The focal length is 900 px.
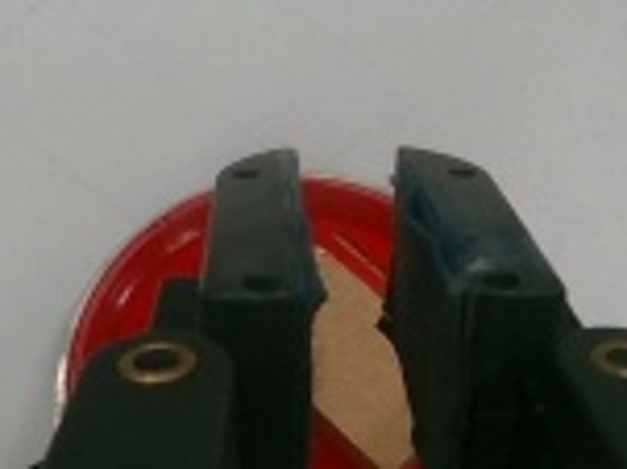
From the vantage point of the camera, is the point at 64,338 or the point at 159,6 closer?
the point at 64,338

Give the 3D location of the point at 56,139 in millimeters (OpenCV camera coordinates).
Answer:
(-54, -20, 188)

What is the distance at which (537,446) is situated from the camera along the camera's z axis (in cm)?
8.5

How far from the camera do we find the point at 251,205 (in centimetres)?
9.9

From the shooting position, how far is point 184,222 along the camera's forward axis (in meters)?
0.162

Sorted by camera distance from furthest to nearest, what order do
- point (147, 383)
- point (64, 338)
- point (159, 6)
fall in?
point (159, 6), point (64, 338), point (147, 383)

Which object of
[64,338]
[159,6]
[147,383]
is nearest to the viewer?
[147,383]

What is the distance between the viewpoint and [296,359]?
0.083 meters

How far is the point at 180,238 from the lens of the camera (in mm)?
162

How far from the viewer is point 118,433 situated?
6.8 cm

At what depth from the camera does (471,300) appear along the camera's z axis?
0.273ft

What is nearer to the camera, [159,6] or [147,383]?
[147,383]

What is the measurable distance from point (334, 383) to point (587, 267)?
0.209 ft

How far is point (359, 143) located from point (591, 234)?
0.049 metres

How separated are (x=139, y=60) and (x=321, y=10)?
41 millimetres

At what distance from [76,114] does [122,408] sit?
0.131 m

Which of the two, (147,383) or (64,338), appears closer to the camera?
(147,383)

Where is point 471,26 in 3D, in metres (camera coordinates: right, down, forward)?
(0.034, -0.044, 0.197)

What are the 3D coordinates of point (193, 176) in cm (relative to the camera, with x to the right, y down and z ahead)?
(-2.5, -1.2, 18.3)

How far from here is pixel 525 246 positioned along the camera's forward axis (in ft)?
0.296

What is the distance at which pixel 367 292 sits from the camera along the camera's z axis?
0.460 feet

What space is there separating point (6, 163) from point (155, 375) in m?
0.125
